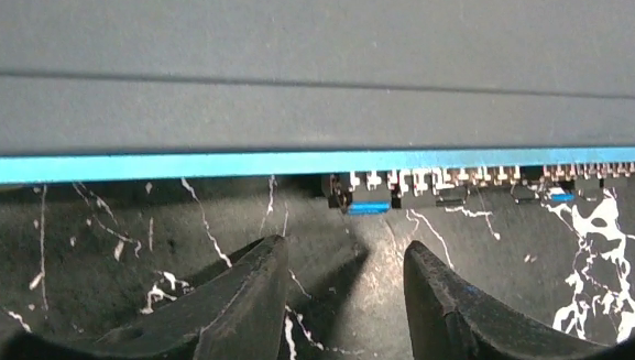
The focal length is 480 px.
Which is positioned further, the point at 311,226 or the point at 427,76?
the point at 311,226

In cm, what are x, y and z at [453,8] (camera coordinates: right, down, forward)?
(3.7, -4.7, 12.8)

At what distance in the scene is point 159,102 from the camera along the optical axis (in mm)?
102

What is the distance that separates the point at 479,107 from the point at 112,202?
0.348 feet

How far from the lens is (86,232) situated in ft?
0.446

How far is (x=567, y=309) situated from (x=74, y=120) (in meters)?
0.192

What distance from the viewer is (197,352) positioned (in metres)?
0.066

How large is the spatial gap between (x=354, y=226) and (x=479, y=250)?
0.053 meters

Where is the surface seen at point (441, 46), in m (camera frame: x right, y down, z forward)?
(0.033, -0.036, 0.126)

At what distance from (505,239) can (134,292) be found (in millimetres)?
134

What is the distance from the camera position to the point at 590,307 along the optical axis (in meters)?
0.195

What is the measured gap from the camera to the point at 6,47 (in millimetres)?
94

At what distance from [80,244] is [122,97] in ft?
0.183

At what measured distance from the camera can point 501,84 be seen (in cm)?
13.1

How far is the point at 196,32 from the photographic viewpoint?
0.106 meters

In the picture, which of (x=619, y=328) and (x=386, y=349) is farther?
(x=619, y=328)

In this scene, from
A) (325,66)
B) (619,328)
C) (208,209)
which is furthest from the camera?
(619,328)

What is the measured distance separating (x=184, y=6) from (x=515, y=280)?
0.153m

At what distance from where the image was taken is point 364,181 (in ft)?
0.417

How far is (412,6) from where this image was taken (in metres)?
0.123

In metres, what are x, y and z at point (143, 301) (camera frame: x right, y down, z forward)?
(-0.050, 0.035, 0.140)

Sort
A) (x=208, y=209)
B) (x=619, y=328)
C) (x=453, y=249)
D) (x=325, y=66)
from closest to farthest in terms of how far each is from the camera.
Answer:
(x=325, y=66)
(x=208, y=209)
(x=453, y=249)
(x=619, y=328)

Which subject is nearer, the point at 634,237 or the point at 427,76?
the point at 427,76
